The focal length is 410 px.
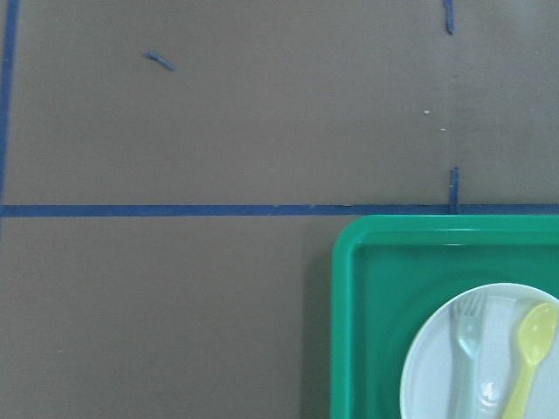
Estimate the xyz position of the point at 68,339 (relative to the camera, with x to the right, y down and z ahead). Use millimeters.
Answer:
(-173, 105, 333)

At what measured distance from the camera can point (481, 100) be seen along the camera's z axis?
38.9 cm

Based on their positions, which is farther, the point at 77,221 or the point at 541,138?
the point at 541,138

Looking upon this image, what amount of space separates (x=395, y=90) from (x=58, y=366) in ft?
1.242

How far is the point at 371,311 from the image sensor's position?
35.8 cm

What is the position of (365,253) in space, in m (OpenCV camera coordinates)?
(0.076, 0.037, 0.363)

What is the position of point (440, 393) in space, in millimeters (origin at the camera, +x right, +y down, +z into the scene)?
(140, 158, 353)

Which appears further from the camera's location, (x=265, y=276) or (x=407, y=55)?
(x=407, y=55)

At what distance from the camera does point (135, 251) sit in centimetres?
34.4

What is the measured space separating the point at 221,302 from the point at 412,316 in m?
0.170

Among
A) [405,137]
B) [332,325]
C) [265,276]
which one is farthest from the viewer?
[405,137]

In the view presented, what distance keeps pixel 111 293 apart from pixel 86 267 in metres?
0.030

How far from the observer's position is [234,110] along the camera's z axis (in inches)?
14.28

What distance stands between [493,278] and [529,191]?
0.092 m

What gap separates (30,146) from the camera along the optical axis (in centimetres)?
34.3

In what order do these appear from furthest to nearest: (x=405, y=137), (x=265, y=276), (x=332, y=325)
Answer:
1. (x=405, y=137)
2. (x=265, y=276)
3. (x=332, y=325)

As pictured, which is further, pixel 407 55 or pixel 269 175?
pixel 407 55

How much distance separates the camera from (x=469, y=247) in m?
0.373

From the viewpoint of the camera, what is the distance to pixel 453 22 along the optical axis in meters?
0.393

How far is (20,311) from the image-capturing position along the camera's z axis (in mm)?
331

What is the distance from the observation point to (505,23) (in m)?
0.399

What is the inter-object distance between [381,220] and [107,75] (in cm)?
26.6

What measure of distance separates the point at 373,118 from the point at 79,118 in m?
0.260
